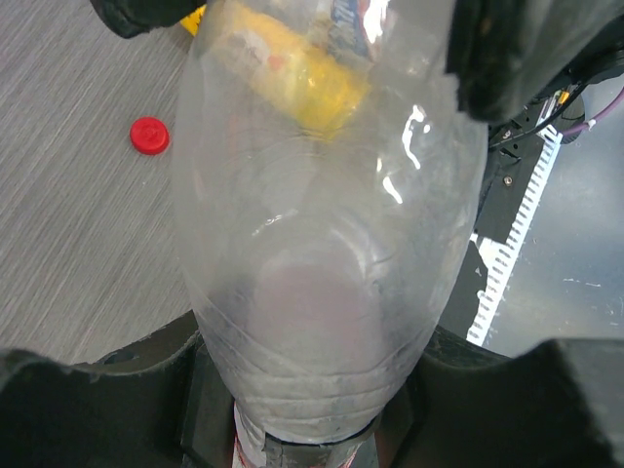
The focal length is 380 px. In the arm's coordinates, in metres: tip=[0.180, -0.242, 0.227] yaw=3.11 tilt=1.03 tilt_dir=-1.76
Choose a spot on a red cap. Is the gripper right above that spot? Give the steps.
Red cap: at (149, 136)
Going straight down, the gripper lands at: (248, 284)
Error right in the picture ≈ -0.089 m
Error up in the picture ≈ 0.126 m
Picture right, in the arm's axes = (cos(yaw), sin(yaw)) = (cos(3.11), sin(3.11)) = (-1.000, 0.032)
Picture up, in the arm's axes = (-sin(yaw), cos(yaw)) = (-0.032, -1.000)
Move = error right × picture right + error up × picture up = -0.089 × (-1.000, 0.032) + 0.126 × (-0.032, -1.000) = (0.085, -0.129) m
Goal = tip + move = (0.180, -0.242) + (0.085, -0.129) = (0.265, -0.371) m
Length of the move = √(0.085² + (-0.129)²) = 0.154 m
Lined up (within 0.02 m)? 0.154 ≥ 0.02, so no
